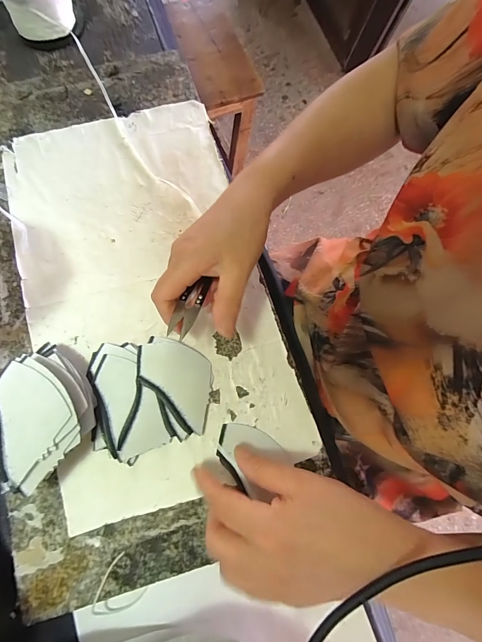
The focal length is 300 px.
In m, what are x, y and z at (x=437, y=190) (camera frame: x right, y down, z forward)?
(0.157, -0.109, 0.282)

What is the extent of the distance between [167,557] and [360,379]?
263 millimetres

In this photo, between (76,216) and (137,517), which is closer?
(137,517)

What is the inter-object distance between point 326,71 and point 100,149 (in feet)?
5.203

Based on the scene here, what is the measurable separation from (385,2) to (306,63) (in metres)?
0.338

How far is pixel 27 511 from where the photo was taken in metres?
0.251

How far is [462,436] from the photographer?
242 millimetres

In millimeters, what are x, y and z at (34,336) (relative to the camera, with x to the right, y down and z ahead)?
(-218, 16, 287)

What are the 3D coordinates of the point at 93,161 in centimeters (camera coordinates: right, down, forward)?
(-18.3, -19.5, 34.4)

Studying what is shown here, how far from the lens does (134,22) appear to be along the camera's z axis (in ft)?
1.361

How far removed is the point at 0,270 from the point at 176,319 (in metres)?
0.219

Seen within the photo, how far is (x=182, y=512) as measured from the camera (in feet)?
0.907

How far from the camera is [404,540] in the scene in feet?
0.665

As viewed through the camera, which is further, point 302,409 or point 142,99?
point 142,99

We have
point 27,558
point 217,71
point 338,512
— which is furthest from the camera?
point 217,71

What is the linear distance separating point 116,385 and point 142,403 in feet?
0.102

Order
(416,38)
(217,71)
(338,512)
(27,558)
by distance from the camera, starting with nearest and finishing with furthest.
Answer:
1. (338,512)
2. (27,558)
3. (416,38)
4. (217,71)

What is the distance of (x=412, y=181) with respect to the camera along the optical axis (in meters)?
0.300

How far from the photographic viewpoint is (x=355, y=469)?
1.407ft

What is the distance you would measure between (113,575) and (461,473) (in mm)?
301

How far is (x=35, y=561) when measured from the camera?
244mm

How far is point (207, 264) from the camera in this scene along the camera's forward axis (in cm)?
24.5
